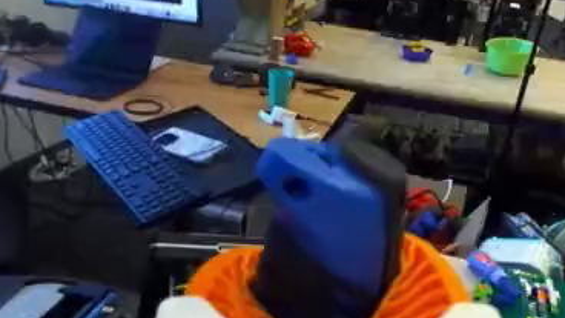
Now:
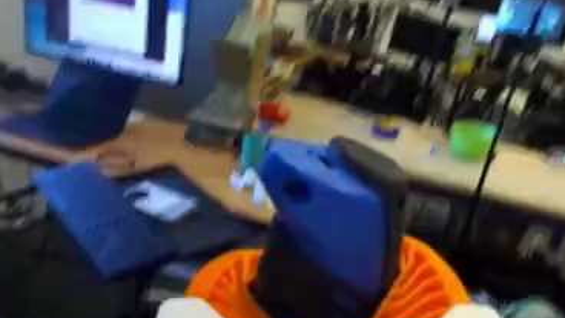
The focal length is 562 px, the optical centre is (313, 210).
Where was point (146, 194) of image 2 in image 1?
[177, 137]
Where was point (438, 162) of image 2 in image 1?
[473, 81]
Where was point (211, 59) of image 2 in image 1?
out of view
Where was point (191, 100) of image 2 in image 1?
[214, 39]
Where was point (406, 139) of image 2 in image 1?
[438, 58]
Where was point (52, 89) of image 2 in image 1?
[75, 40]
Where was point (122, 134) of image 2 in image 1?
[147, 79]
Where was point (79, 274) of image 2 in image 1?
[123, 222]
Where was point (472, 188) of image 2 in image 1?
[510, 107]
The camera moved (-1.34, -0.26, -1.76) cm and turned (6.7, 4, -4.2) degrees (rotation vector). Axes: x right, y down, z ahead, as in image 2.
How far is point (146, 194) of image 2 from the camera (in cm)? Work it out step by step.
Same point in image 1: (177, 137)
Lens distortion: small
With the camera's turn undone = (177, 137) rotated by (-6.7, -4, 4.2) degrees = (140, 191)
Shift in x = 140 - 146 = -6 px, too small to triangulate
Depth ~ 116.7 cm
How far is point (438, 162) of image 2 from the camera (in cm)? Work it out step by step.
Same point in image 1: (473, 81)
Lens distortion: small
With the camera's turn undone = (473, 81) rotated by (-6.7, -4, 4.2) degrees = (435, 160)
Shift in x = 435 - 438 = -3 px, too small to triangulate
Depth ~ 241.7 cm
